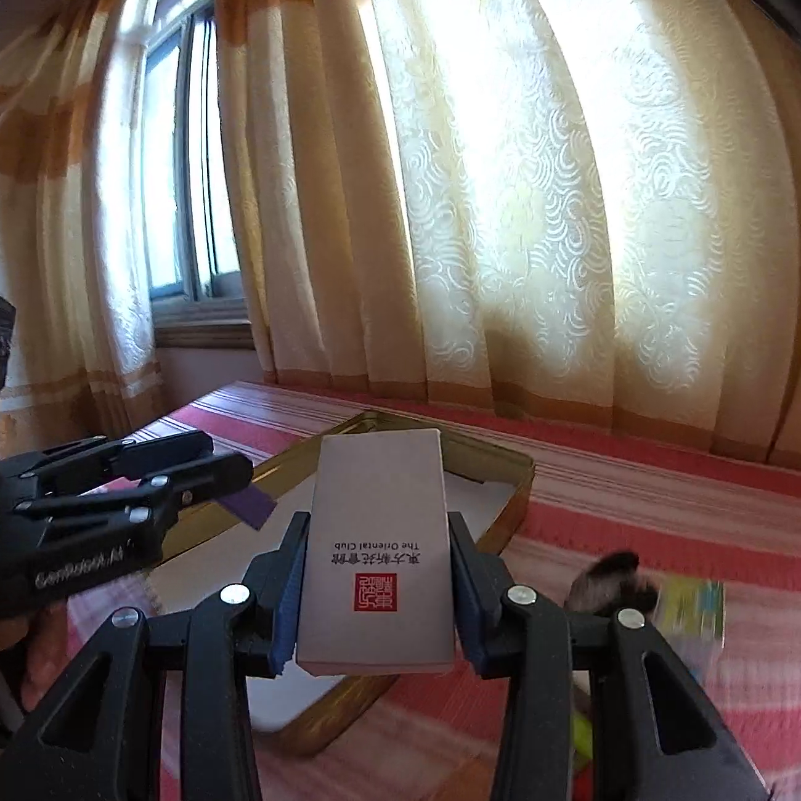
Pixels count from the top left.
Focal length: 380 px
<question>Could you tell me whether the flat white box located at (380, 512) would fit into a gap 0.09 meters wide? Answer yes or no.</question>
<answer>yes</answer>
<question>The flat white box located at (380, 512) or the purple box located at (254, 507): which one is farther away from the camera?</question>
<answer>purple box</answer>
